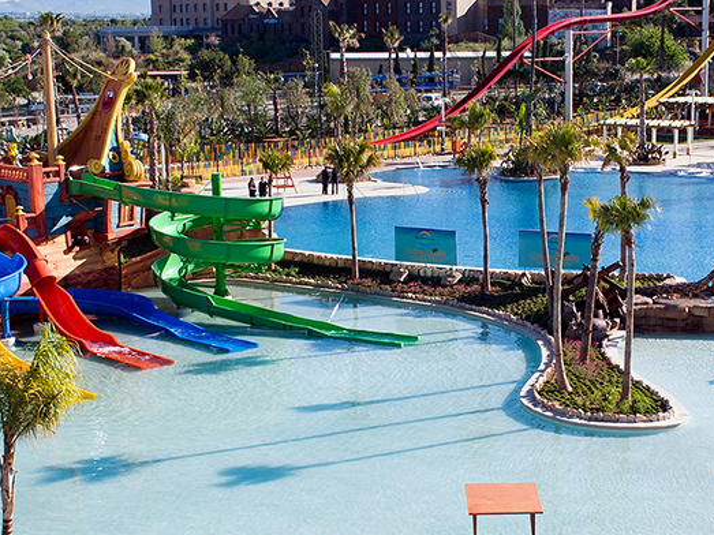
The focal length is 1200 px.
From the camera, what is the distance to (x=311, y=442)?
20.7 meters

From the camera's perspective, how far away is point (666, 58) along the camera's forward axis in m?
77.6

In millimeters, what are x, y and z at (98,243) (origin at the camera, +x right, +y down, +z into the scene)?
(-6278, -568, 30524)

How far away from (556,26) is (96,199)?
1006 inches

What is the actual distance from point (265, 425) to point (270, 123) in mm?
47856

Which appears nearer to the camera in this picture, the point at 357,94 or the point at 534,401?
the point at 534,401

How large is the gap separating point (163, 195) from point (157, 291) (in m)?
3.14

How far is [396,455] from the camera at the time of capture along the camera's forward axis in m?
19.8

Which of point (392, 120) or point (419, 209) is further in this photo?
point (392, 120)

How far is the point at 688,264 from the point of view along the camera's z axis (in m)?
34.5

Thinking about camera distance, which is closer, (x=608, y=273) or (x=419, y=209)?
(x=608, y=273)

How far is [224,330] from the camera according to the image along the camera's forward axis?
2885cm

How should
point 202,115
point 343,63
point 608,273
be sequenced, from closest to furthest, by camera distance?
point 608,273, point 202,115, point 343,63

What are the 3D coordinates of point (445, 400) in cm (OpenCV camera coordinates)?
(171, 254, 2268)

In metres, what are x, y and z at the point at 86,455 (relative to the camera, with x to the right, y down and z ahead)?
(-4.49, 3.17, 20.73)

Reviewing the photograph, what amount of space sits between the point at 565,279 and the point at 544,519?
39.3 ft

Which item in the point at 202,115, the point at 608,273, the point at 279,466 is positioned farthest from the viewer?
the point at 202,115

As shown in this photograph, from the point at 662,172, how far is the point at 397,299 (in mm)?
27011

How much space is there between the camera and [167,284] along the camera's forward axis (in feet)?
98.2

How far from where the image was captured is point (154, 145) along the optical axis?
44911 mm

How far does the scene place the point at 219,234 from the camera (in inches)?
1159

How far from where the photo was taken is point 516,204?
47.6 m

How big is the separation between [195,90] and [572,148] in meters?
52.9
